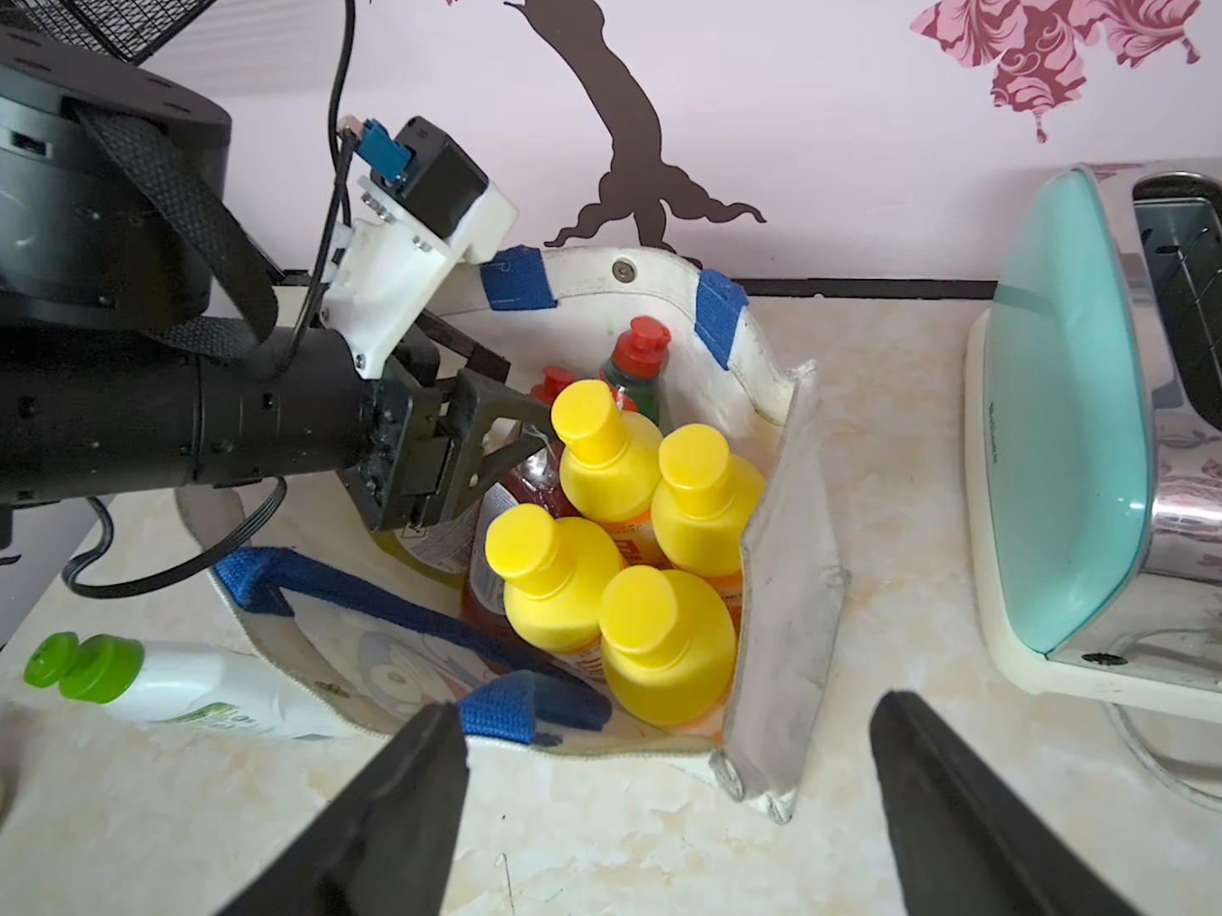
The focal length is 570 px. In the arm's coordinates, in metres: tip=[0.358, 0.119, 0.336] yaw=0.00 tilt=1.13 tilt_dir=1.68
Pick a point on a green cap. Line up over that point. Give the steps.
Green cap: pixel (97, 666)
Where the gripper would land: (786, 840)
Error right in the image ≈ -0.340 m
Error up in the image ≈ 0.061 m
Image right, in the arm's axes = (cos(yaw), sin(yaw)) = (cos(0.00), sin(0.00)) = (1.000, 0.000)
Image up, in the arm's axes = (-sin(yaw), cos(yaw)) = (0.000, 1.000)
Move = error right × image right + error up × image up = -0.340 × (1.000, 0.000) + 0.061 × (0.000, 1.000) = (-0.340, 0.061) m
Goal = tip + move = (0.358, 0.119) + (-0.340, 0.061) = (0.018, 0.180) m
Distance to move = √((-0.340)² + 0.061²) = 0.345 m
Lined up before moving (within 0.02 m)? 0.345 ≥ 0.02, so no
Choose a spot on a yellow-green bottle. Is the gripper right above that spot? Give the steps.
Yellow-green bottle: pixel (608, 462)
Where the gripper would land: (786, 840)
Error right in the image ≈ -0.052 m
Error up in the image ≈ 0.119 m
Image right, in the arm's axes = (cos(yaw), sin(yaw)) = (cos(0.00), sin(0.00)) = (1.000, 0.000)
Image up, in the arm's axes = (-sin(yaw), cos(yaw)) = (0.000, 1.000)
Move = error right × image right + error up × image up = -0.052 × (1.000, 0.000) + 0.119 × (0.000, 1.000) = (-0.052, 0.119) m
Goal = tip + move = (0.358, 0.119) + (-0.052, 0.119) = (0.306, 0.238) m
Distance to move = √((-0.052)² + 0.119²) = 0.130 m
Lined up (within 0.02 m)? 0.130 ≥ 0.02, so no
